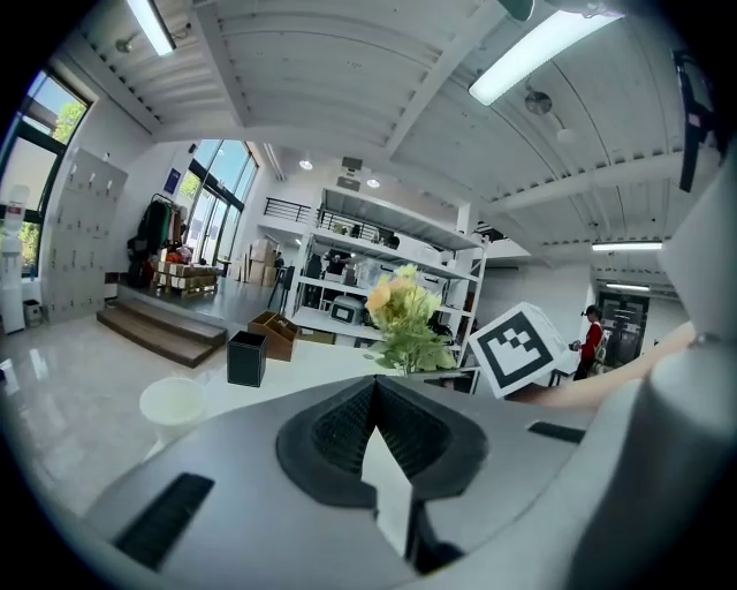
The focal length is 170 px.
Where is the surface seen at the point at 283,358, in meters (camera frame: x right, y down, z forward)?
(-0.300, 0.233, 0.536)

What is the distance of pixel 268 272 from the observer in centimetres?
494.7

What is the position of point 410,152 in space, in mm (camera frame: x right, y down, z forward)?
(504, -1785, 1865)

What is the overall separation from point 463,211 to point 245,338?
9.685 feet

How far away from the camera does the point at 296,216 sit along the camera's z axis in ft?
21.029

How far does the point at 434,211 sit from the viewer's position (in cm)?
706.8

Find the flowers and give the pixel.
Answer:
(402, 317)

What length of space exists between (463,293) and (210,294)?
407.2 cm

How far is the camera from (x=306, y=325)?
141.8 centimetres

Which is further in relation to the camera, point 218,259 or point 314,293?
point 218,259

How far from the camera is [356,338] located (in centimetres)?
165.6

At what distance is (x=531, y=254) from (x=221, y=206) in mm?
8264

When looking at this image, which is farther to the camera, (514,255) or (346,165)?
(514,255)

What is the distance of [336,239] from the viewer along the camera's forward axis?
1.430 m

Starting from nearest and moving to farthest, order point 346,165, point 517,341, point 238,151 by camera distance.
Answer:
point 517,341 < point 346,165 < point 238,151

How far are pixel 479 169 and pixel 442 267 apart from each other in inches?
59.55

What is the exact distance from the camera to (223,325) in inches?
64.98

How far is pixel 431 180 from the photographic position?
2.070 meters
